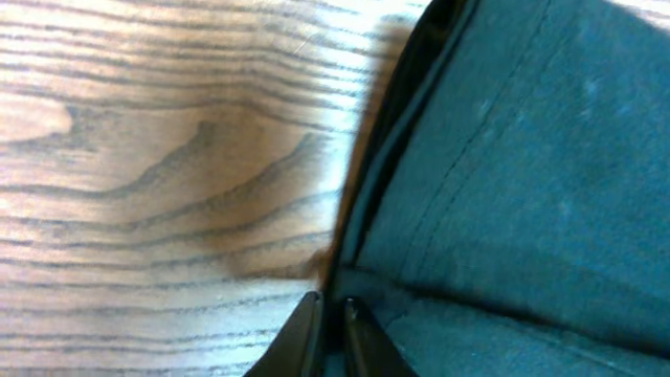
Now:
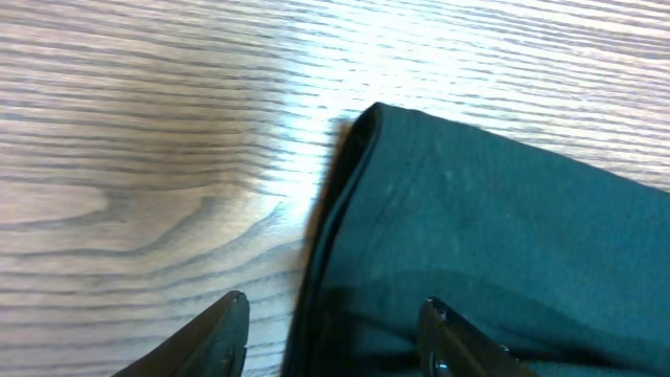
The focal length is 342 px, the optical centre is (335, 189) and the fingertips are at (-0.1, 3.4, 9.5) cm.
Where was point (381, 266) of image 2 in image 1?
[448, 236]
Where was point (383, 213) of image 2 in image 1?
[466, 151]
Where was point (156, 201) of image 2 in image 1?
[136, 123]
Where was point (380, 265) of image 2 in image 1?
[447, 234]
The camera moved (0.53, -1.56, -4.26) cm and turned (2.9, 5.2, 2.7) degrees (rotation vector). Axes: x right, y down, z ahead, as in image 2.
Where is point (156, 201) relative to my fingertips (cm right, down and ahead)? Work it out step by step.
Same point in image 1: (136, 123)
Lens distortion: small
With the camera's turn undone = (136, 123) rotated by (-2.9, -5.2, -2.7) degrees = (91, 148)
Disparity in x = 91 - 156 = -65 px
Pixels from centre = 91 - 335 = -244 px
Depth = (focal length * move right - pixels from centre * move ahead) / disparity = (342 * 0.53 - (-244) * (-4.26)) / (-65) = (181.26 - 1039.44) / (-65) = -858.18 / (-65) = 13.2 cm
Right of the camera = (x - centre x) * depth / focal length = (156 - 335) * 13.2 / 342 = -6.9 cm
Down from the camera = (y - centre y) * depth / focal length = (201 - 189) * 13.2 / 342 = 0.5 cm
From the fingertips = (right, down, depth) - fingertips = (-6.9, 0.5, 13.2) - (-0.1, 3.4, 9.5) = (-6.8, -2.9, 3.7) cm
Is that point where the fingertips would close? no
